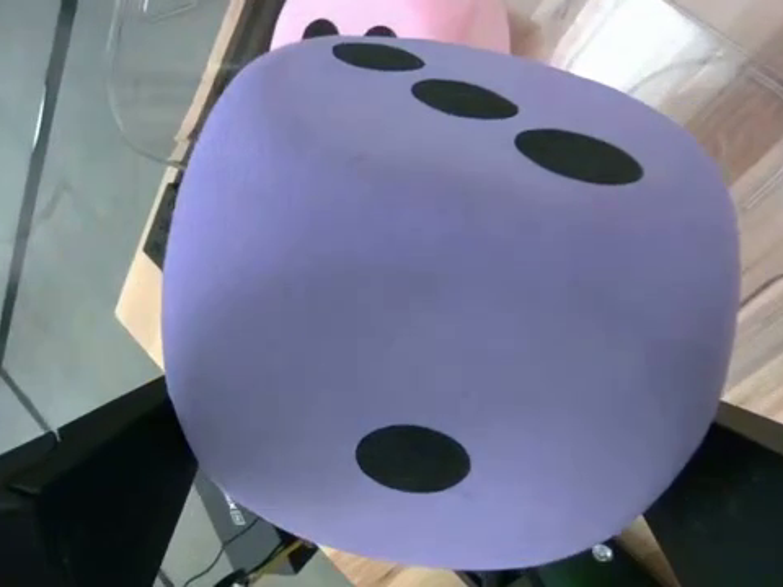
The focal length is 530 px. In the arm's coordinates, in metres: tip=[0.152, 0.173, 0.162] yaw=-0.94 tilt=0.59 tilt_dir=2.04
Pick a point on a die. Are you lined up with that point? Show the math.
Die: at (449, 299)
Going straight down, the gripper lands at: (409, 390)
Offset right in the picture ≈ 0.023 m
Offset up in the picture ≈ 0.029 m
Picture right, in the arm's axes = (cos(yaw), sin(yaw)) = (cos(-0.94), sin(-0.94)) = (0.590, -0.808)
Picture up, in the arm's axes = (-sin(yaw), cos(yaw)) = (0.808, 0.590)
Move = offset right * picture right + offset up * picture up = 0.023 * (0.590, -0.808) + 0.029 * (0.808, 0.590) = (0.037, -0.001) m
Target = tip + move = (0.152, 0.173) + (0.037, -0.001) = (0.189, 0.172) m
Length of the move = sqrt(0.037^2 + (-0.001)^2) = 0.037 m
Lined up (within 0.02 m)? 0.037 >= 0.02, so no
